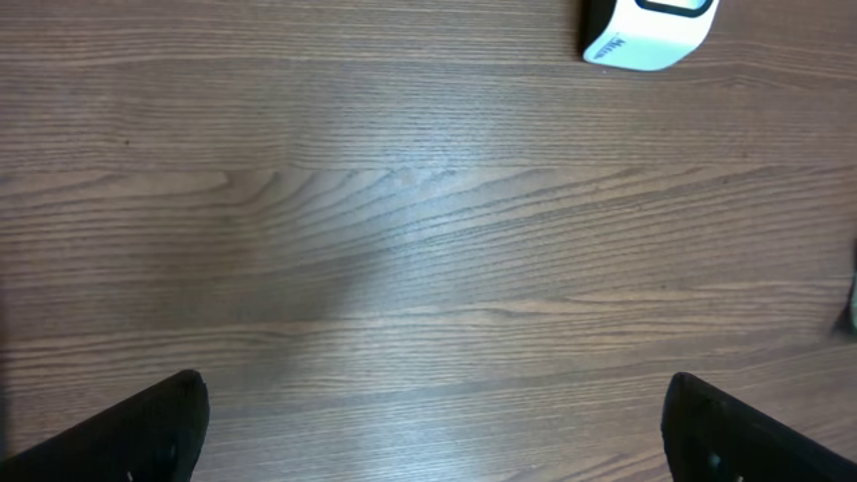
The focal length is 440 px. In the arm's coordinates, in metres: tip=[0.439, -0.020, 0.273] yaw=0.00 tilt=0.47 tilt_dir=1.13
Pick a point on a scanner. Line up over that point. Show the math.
Scanner: pixel (646, 31)
Spot straight below the gripper: (359, 269)
Gap right in the picture ≈ 0.222 m
Gap up in the picture ≈ 0.195 m
Picture right, in the arm's axes = (cos(yaw), sin(yaw)) = (cos(0.00), sin(0.00)) = (1.000, 0.000)
Picture up, in the arm's axes = (-sin(yaw), cos(yaw)) = (0.000, 1.000)
Move = gap right × picture right + gap up × picture up = 0.222 × (1.000, 0.000) + 0.195 × (0.000, 1.000) = (0.222, 0.195) m
Target = tip + move = (0.439, -0.020) + (0.222, 0.195) = (0.661, 0.175) m
Distance to move = √(0.222² + 0.195²) = 0.295 m
Lined up before moving (within 0.02 m)? 0.295 ≥ 0.02, so no
